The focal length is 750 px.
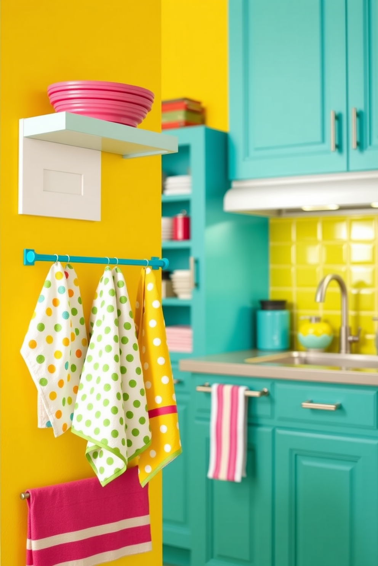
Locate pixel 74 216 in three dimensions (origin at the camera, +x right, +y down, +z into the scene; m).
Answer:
(-0.23, -0.14, 1.52)

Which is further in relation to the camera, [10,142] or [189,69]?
[189,69]

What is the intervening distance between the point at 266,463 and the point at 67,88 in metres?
1.92

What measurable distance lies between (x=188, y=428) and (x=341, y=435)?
718 mm

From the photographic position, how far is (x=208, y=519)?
10.0 ft

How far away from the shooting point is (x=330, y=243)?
3.45m

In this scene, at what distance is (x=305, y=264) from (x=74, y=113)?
7.49ft

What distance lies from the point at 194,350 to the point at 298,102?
3.76 feet

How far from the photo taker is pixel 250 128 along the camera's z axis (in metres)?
3.24

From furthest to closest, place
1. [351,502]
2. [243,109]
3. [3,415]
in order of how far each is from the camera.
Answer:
1. [243,109]
2. [351,502]
3. [3,415]

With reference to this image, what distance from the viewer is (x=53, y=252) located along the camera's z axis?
1.48m

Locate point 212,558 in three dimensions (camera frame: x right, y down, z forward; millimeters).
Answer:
(98, 1129, 3059)

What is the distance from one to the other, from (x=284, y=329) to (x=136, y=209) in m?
1.89

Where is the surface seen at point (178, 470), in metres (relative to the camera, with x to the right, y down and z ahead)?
(-0.04, 0.81, 3.23)

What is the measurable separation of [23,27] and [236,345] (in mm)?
2208

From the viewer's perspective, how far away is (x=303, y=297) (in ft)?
11.6

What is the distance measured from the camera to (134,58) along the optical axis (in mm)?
1705

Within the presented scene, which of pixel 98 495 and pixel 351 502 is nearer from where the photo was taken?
pixel 98 495

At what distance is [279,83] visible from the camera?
316cm

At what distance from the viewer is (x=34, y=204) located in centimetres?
142

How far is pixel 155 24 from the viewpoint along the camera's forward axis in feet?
5.77

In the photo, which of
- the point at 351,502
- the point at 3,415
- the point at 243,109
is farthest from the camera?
the point at 243,109
